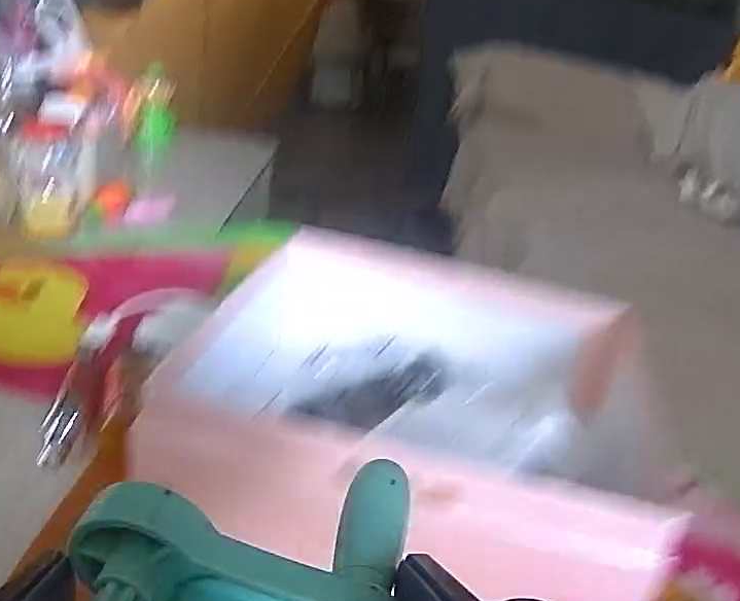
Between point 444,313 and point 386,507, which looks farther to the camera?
point 444,313

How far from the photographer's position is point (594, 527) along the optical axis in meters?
0.248

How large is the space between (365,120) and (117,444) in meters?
3.794

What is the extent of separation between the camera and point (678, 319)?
88.4 cm

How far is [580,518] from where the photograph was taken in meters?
0.247

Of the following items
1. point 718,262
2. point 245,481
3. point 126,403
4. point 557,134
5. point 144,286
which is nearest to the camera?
point 245,481

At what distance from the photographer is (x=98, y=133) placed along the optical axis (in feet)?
3.323

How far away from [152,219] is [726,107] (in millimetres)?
1497

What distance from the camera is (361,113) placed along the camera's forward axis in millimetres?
4102

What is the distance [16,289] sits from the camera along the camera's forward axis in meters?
0.463

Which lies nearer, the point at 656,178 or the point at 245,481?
the point at 245,481

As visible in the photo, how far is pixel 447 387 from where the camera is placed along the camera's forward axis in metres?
0.400

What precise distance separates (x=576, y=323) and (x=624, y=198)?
1.006 metres

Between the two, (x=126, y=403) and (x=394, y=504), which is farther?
(x=126, y=403)

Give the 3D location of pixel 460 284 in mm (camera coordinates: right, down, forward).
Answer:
(51, -9, 432)

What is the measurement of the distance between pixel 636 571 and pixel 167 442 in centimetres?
17.7

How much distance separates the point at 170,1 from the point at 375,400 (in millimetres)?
1886

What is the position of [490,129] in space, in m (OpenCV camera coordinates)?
(0.325, -0.451, 1.980)

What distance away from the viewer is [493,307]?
0.432m

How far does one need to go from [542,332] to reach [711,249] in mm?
922

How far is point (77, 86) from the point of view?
1173 millimetres

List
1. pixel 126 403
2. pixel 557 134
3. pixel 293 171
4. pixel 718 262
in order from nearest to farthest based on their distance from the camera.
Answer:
pixel 126 403
pixel 718 262
pixel 557 134
pixel 293 171

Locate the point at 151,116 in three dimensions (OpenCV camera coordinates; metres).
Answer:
(-0.402, -0.355, 1.388)
